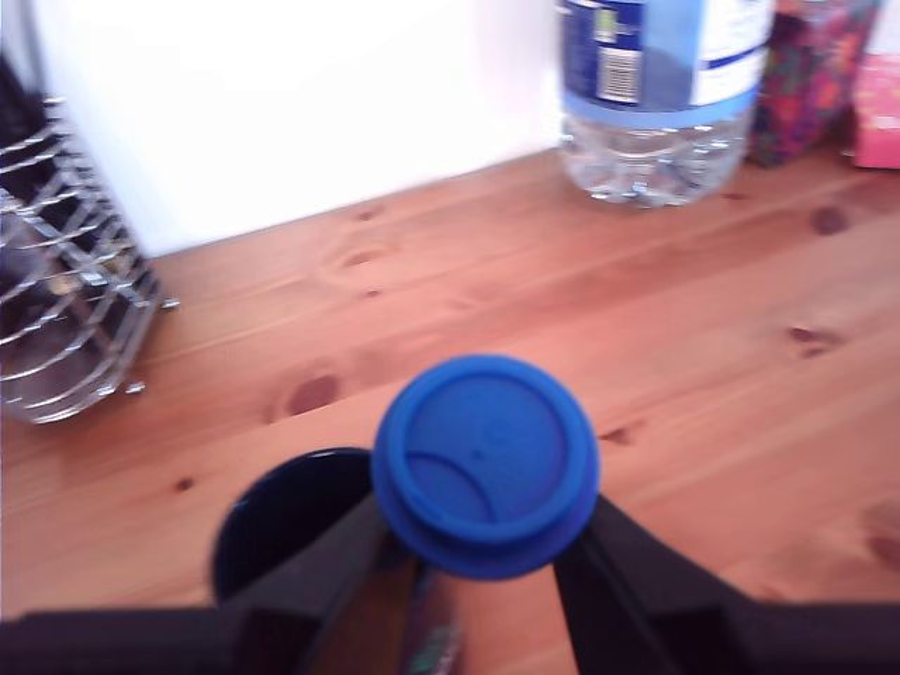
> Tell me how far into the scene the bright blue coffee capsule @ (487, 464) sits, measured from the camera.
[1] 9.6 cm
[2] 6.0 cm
1
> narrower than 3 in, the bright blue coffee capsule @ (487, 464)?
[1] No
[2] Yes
2
